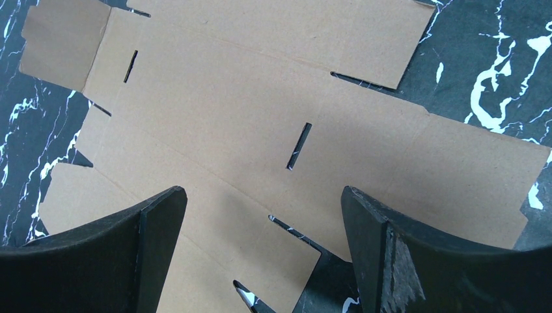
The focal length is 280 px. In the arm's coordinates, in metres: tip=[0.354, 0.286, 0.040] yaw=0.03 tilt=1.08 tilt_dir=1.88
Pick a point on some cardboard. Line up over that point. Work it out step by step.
Cardboard: pixel (224, 90)
Where the gripper would land: (282, 193)
Gap right in the picture ~ -0.043 m
Gap up in the picture ~ 0.072 m
Picture right, in the arm's axes = (cos(yaw), sin(yaw)) = (cos(0.03), sin(0.03)) = (1.000, 0.030)
Picture up, in the arm's axes = (-sin(yaw), cos(yaw)) = (-0.030, 1.000)
Move = gap right * picture right + gap up * picture up = -0.043 * (1.000, 0.030) + 0.072 * (-0.030, 1.000) = (-0.045, 0.071) m
Target = tip + move = (0.354, 0.286) + (-0.045, 0.071) = (0.309, 0.357) m
Distance to move = sqrt((-0.045)**2 + 0.071**2) = 0.084 m
Already lined up (within 0.02 m)? 0.084 >= 0.02, so no
